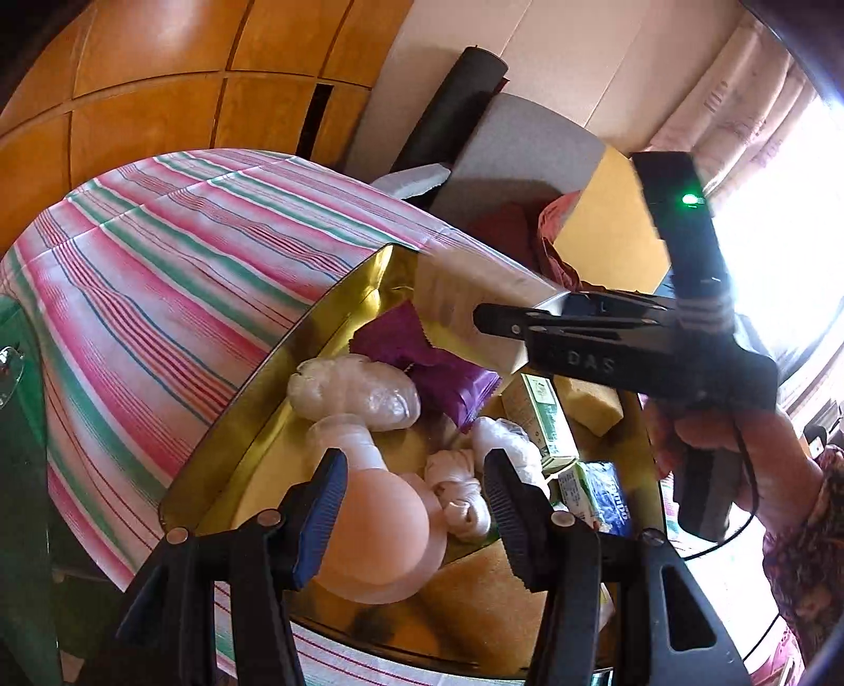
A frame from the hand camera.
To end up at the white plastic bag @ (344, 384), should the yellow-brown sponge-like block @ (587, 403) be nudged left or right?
left
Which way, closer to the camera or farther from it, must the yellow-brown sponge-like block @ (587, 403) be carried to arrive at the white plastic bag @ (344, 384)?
closer
